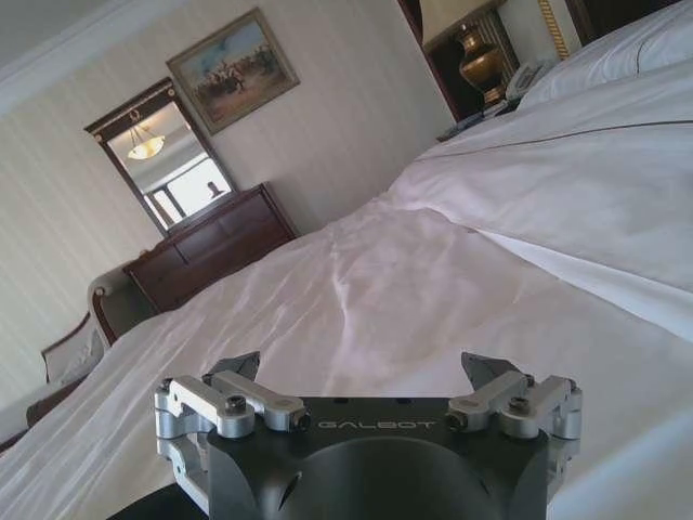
Could you estimate how far point (154,278) is from the camera?
around 9.8ft
Which of point (240,83) and point (410,343) is the camera farther from?
point (240,83)
I need to know: is point (35,72) over 18ft from the camera? Yes or no?
no
Which is the far one, point (330,39) or point (434,213)?
point (330,39)
Estimate the camera's range to point (432,236).
around 2.2ft
Give the 3D distance separating point (240,83) and point (434,213).
around 9.4ft
